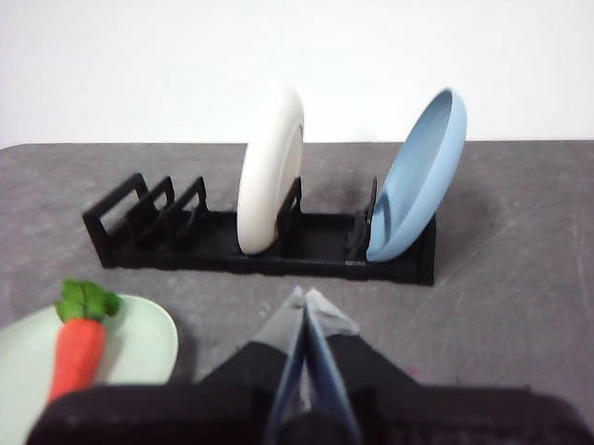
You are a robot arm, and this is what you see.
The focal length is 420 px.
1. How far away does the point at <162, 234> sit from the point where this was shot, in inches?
21.9 inches, roughly.
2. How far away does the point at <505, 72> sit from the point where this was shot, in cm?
It's roughly 68.3 centimetres from the lens.
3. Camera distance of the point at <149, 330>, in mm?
The camera is 429 millimetres from the point at <149, 330>.
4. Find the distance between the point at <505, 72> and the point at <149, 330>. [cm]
Best guess: 64.9 centimetres.
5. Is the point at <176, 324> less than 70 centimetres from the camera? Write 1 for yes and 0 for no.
1
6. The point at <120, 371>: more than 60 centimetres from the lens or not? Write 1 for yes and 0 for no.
0
